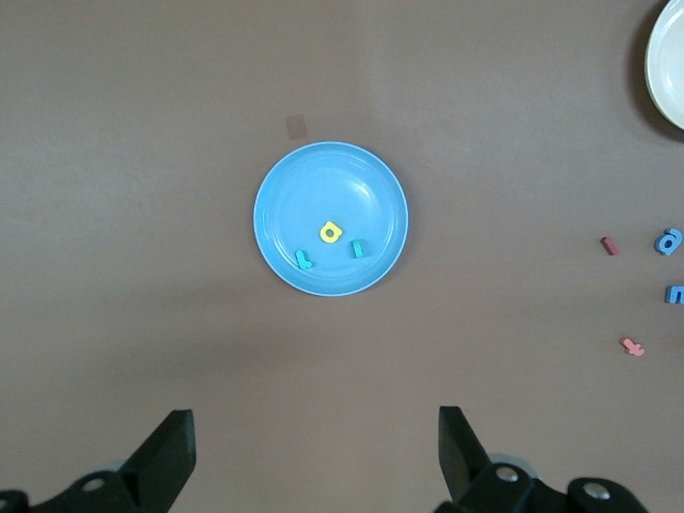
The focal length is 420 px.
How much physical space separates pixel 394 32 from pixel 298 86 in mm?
138

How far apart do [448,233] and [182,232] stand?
357 millimetres

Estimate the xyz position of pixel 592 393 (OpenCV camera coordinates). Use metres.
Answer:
(0.354, 0.190, 0.588)

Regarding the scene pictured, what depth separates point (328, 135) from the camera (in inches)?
21.10

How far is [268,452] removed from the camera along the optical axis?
0.600m

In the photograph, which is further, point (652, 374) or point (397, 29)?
point (652, 374)

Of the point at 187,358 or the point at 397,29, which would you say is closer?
the point at 397,29

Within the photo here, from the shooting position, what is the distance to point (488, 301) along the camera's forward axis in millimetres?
568

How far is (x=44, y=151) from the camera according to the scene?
539mm

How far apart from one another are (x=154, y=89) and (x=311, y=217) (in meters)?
0.259

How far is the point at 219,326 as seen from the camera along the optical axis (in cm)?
57.3

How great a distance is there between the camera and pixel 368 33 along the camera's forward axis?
51.8cm

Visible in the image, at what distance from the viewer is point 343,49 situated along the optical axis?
1.708 feet

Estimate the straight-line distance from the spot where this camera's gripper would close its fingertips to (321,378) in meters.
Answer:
0.433

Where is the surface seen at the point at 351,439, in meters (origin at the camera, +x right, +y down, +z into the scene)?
(0.008, 0.259, 0.597)

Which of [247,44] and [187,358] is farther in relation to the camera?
[187,358]

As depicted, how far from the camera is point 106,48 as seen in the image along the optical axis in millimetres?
520

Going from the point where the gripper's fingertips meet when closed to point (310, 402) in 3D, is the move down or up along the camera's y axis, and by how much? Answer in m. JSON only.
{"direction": "down", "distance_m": 0.139}

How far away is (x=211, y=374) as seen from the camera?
58.3 centimetres

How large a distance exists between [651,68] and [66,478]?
0.973 m

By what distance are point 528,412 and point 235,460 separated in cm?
43.0

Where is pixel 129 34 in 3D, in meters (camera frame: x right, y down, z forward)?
(-0.272, -0.286, 0.518)

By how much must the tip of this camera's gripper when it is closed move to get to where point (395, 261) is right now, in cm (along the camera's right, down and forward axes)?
(7.7, -6.2, 38.4)

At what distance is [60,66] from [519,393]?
75.5cm

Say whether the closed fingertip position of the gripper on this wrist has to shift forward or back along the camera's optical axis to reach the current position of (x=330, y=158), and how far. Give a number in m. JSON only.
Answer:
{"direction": "forward", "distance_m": 0.367}
